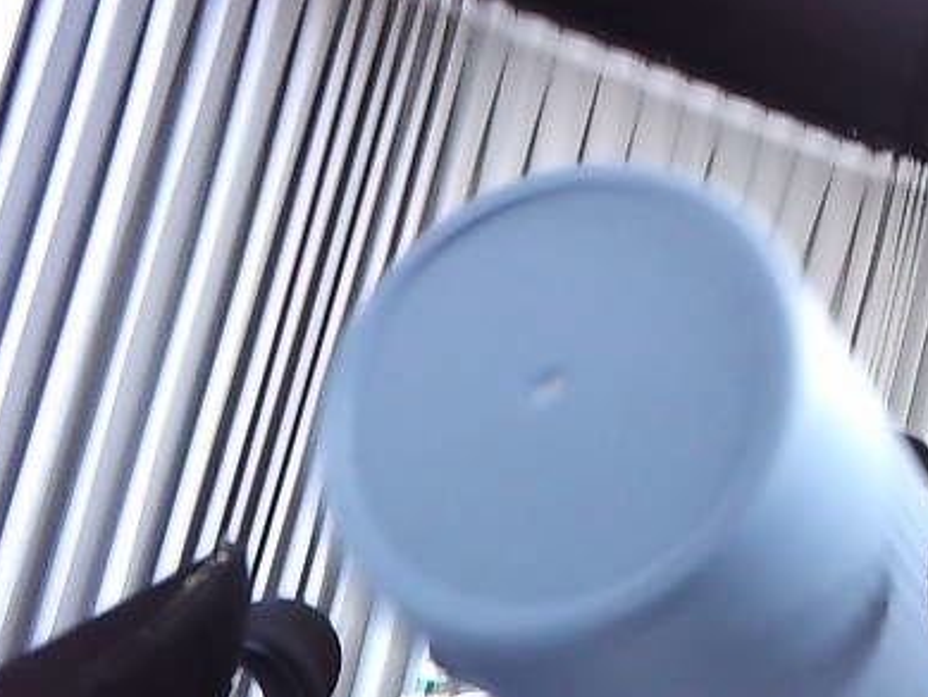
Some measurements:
To aim at the light blue cup, where should the TCP go, across and up or down, in cm?
Answer:
0.3 right, 1.6 up
